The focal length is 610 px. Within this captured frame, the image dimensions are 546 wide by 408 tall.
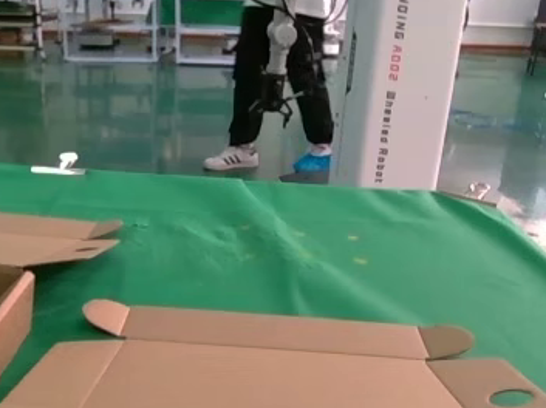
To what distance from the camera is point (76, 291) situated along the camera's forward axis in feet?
1.700

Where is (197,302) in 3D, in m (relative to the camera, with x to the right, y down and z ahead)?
(-0.066, 0.084, 0.516)

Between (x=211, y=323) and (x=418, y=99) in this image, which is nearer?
(x=211, y=323)

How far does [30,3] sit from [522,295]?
5.004 meters

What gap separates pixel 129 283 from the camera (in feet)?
1.759

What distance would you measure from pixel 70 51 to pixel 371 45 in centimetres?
398.3

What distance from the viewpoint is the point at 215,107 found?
388.4 cm

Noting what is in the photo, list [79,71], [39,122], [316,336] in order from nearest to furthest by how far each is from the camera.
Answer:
[316,336] → [39,122] → [79,71]

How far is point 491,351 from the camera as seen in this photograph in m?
0.479

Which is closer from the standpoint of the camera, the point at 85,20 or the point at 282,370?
the point at 282,370

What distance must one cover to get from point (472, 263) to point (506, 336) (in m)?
0.123

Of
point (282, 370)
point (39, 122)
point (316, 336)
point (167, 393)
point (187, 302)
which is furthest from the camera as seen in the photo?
point (39, 122)

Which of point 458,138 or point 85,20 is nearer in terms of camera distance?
point 458,138

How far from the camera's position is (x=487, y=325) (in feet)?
1.687

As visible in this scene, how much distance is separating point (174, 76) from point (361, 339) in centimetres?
429.2

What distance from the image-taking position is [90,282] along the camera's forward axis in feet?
1.752

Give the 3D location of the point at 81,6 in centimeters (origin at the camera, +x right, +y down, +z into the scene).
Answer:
(-159.2, -163.9, 489.8)

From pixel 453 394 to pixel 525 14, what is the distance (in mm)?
5751

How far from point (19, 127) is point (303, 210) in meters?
2.985

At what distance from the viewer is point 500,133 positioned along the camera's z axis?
372.8cm

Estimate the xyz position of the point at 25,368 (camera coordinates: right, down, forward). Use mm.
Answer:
(-177, 118, 413)

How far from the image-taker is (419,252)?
2.061ft

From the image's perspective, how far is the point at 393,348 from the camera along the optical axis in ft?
1.520
